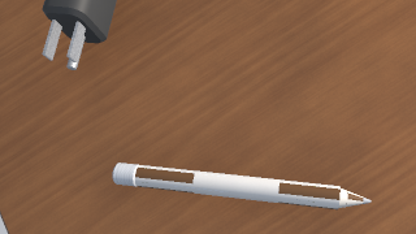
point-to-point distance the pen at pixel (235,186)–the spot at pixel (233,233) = 0.022 m.
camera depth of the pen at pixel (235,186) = 0.180 m.
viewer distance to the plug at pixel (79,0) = 0.203 m.
